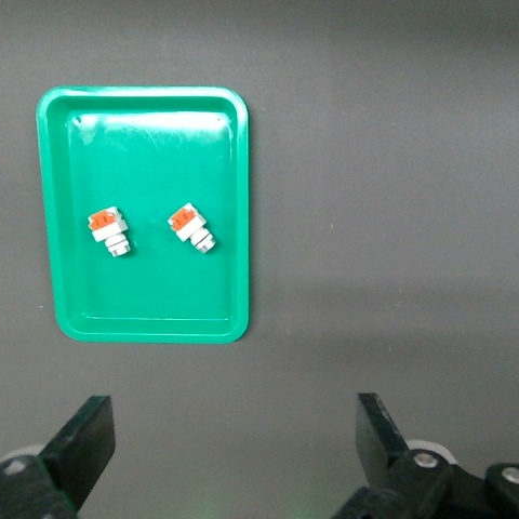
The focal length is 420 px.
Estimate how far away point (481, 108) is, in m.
0.532
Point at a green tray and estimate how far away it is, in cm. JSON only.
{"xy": [143, 150], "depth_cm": 55.0}
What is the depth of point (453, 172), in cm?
54.9
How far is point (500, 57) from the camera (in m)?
0.519
